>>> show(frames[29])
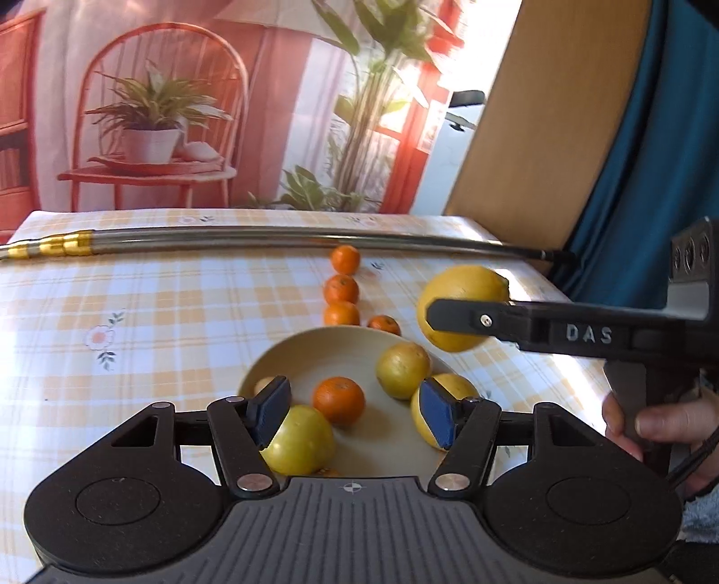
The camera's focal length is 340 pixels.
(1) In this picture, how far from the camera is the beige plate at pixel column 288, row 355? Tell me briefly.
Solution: Looks like 26.3 centimeters.
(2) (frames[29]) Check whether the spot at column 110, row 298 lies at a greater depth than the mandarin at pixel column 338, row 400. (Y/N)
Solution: Y
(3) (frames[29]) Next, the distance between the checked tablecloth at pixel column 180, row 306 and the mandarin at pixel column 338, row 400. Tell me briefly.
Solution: I'd say 18.5 centimeters.
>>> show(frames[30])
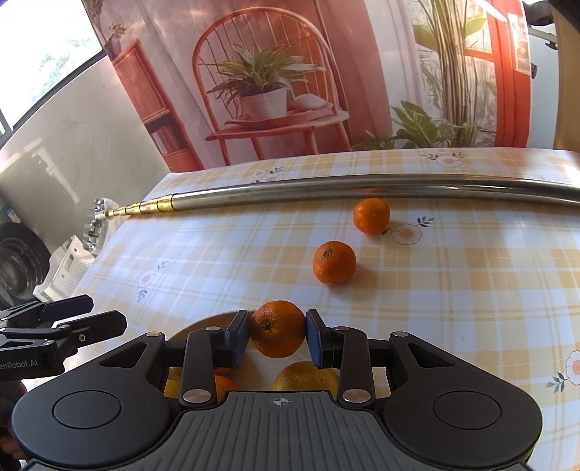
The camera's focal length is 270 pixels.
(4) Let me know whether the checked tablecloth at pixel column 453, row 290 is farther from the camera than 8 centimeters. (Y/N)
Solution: Y
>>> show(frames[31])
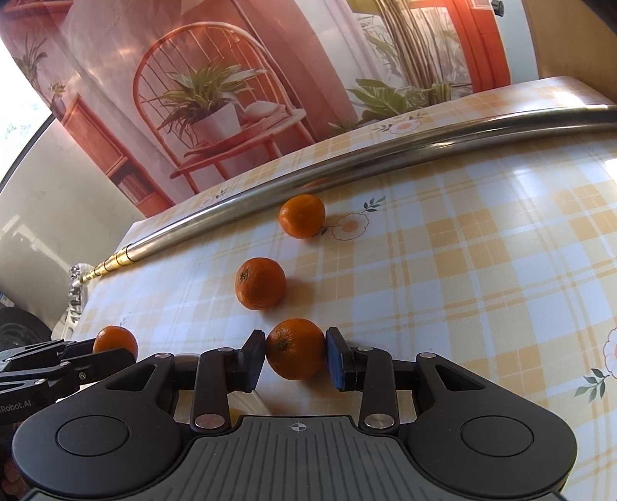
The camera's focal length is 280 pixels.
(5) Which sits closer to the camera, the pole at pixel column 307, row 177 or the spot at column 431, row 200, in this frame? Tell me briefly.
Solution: Should be the spot at column 431, row 200.
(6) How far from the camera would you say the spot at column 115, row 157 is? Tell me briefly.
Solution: 77.0 centimeters.
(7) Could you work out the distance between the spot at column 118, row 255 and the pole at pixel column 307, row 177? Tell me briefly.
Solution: Estimated: 35.4 centimeters.
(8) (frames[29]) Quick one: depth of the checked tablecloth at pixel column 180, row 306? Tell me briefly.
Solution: 29.6 centimeters from the camera.
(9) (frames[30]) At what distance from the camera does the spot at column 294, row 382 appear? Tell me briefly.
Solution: I'd say 13.6 centimeters.
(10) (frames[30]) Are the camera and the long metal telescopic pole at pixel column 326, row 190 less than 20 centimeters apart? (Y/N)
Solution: N
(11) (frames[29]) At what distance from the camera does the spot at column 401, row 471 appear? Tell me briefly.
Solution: Estimated at 21.8 centimeters.
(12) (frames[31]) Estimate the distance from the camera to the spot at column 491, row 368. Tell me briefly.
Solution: Somewhere near 11.4 centimeters.
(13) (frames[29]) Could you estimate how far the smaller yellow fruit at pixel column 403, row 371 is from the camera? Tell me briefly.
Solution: I'd say 25.3 centimeters.
